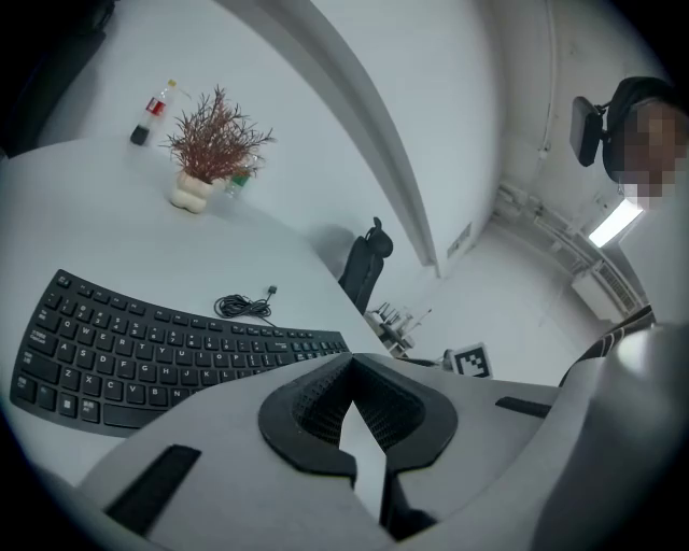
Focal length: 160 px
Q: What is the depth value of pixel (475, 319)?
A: roughly 2.185m
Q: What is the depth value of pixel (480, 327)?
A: roughly 2.101m
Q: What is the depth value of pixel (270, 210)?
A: roughly 0.720m
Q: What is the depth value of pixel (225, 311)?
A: roughly 0.191m
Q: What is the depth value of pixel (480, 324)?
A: roughly 2.117m
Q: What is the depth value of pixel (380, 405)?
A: roughly 0.075m
